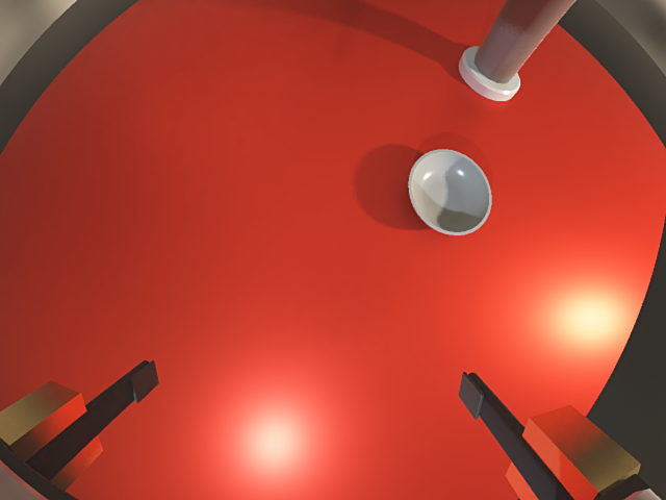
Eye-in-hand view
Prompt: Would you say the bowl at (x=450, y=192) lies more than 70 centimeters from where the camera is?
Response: no

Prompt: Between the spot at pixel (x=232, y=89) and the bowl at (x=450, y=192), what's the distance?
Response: about 28.8 centimeters

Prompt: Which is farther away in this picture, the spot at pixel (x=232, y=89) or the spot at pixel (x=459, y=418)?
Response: the spot at pixel (x=232, y=89)

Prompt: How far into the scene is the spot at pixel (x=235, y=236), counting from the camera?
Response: about 28.8 centimeters

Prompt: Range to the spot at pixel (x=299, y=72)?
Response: about 32.0 centimeters

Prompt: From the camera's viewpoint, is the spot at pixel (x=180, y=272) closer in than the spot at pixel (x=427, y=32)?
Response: yes

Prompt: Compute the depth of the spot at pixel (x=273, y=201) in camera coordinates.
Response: about 29.3 centimeters

